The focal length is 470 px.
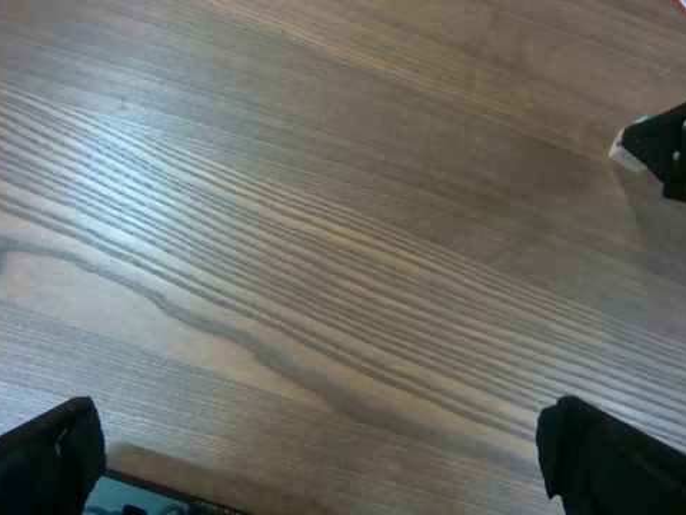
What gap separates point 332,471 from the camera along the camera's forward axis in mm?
333

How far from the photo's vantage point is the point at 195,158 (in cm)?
35.7

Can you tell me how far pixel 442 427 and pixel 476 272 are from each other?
12.2cm

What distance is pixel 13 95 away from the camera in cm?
34.5

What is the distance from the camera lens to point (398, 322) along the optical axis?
357mm

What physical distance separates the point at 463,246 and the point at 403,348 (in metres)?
0.095

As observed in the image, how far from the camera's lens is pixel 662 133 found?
1.087 feet

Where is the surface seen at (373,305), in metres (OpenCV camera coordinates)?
(0.023, 0.037, 0.357)

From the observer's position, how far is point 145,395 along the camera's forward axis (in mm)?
324

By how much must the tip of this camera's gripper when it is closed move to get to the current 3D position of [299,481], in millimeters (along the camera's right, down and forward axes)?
(-28, 126, 234)

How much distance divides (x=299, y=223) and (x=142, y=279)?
0.124 metres

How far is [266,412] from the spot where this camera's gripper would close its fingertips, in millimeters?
256

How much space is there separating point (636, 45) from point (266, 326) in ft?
1.369

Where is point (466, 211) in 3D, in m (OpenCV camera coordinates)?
(0.100, -0.038, 0.380)

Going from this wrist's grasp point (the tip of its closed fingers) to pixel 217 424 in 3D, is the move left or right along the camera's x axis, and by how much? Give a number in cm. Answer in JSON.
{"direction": "left", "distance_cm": 8.6}

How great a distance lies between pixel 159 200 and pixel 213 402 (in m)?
0.155

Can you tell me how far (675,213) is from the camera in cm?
40.6

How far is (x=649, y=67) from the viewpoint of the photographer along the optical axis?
427 mm

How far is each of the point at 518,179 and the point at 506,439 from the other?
208 mm

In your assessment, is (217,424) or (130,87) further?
(130,87)

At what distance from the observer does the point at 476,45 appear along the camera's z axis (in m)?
0.407

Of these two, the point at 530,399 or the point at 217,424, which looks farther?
the point at 530,399

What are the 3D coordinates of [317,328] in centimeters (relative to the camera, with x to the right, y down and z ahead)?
(-1.9, 5.3, 34.8)

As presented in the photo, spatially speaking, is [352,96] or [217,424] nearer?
[217,424]

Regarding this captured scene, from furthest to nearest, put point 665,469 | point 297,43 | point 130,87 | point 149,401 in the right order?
point 297,43, point 130,87, point 149,401, point 665,469

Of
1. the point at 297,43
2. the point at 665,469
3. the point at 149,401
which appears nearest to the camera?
the point at 665,469

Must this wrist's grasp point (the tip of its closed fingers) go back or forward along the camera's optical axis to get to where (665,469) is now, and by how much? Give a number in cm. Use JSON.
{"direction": "back", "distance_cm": 3.0}
